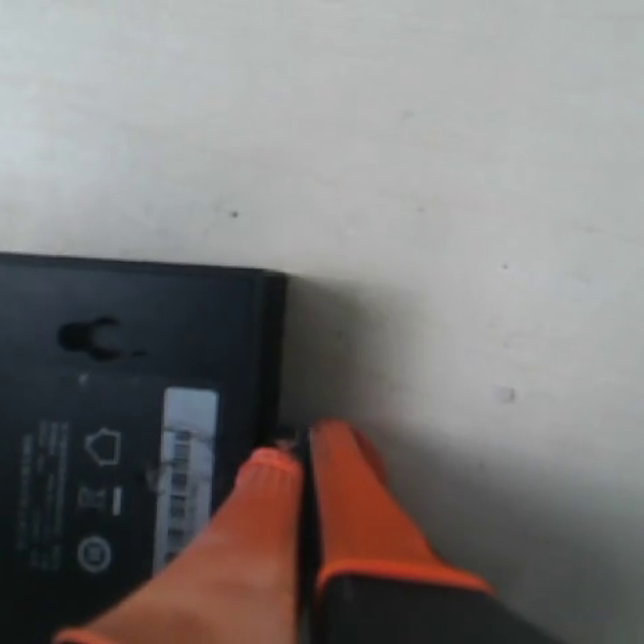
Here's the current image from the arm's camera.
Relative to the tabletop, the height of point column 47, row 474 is 0.030 meters.
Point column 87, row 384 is 0.030 meters above the tabletop.
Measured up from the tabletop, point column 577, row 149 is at 0.000 meters.
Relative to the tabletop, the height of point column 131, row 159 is 0.000 meters.
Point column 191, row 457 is 0.029 meters above the tabletop.
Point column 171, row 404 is 0.029 meters above the tabletop.
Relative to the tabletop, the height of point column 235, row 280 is 0.029 meters.
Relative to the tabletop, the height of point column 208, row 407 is 0.029 meters.
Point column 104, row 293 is 0.029 meters above the tabletop.
